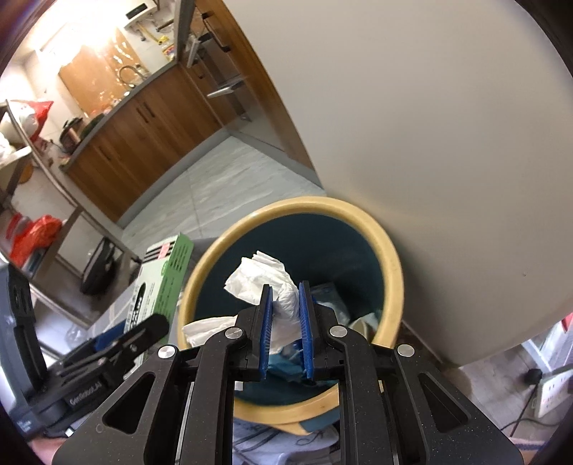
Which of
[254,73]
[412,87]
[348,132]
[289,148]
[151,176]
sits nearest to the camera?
[412,87]

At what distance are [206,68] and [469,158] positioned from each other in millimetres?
1035

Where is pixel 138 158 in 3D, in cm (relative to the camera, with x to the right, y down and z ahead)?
(-110.2, -57.6, 127.9)

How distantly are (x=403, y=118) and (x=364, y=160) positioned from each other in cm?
6.8

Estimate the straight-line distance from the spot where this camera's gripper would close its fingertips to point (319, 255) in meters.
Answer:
0.20

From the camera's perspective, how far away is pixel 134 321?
147mm

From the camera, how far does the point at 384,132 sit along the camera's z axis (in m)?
0.12

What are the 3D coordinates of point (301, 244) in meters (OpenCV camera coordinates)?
(0.020, 0.011, 0.315)

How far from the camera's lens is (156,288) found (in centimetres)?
14.8

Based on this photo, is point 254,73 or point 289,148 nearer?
point 254,73

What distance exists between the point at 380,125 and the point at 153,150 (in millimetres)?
1682

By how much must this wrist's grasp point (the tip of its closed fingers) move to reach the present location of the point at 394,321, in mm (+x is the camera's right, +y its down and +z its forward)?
(78, 27, 12)

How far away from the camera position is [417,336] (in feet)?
1.04

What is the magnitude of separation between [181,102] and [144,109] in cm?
27.9

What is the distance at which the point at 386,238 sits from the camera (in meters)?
0.19

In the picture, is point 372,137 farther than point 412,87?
Yes

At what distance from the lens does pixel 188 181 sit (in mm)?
1312

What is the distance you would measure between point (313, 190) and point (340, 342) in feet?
2.17

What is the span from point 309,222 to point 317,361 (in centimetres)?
22.2

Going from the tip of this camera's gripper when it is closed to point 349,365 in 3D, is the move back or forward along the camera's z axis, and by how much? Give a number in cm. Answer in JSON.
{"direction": "back", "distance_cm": 7.0}

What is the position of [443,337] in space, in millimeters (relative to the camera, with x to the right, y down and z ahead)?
(211, 138, 221)

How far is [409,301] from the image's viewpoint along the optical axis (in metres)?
0.27

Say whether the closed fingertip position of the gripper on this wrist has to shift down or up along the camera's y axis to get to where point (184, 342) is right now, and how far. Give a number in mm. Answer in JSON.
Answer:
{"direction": "down", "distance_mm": 86}

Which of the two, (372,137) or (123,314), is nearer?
(372,137)

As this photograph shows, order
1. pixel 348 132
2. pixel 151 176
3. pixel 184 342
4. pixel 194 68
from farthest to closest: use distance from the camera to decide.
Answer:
1. pixel 151 176
2. pixel 194 68
3. pixel 184 342
4. pixel 348 132

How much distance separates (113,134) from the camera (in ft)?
3.54

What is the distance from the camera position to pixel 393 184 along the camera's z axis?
15.3 cm
